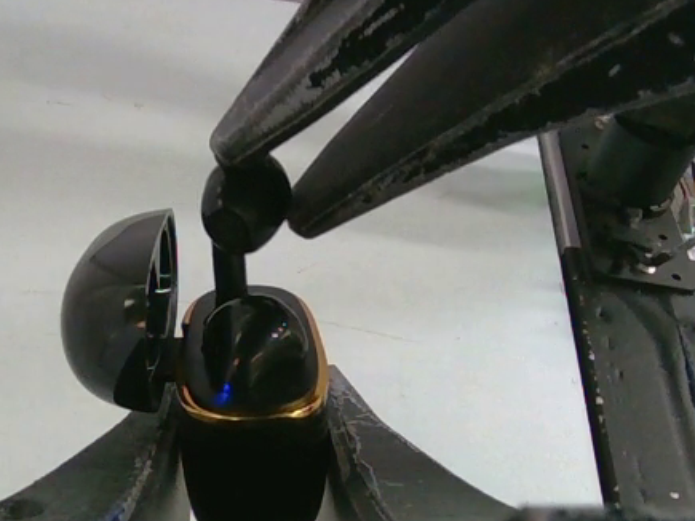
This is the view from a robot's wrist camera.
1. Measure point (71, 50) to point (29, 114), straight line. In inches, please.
approx 4.1 inches
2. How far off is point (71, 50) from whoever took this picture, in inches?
Roughly 23.5 inches.
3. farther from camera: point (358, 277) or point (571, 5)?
Point (358, 277) is farther.
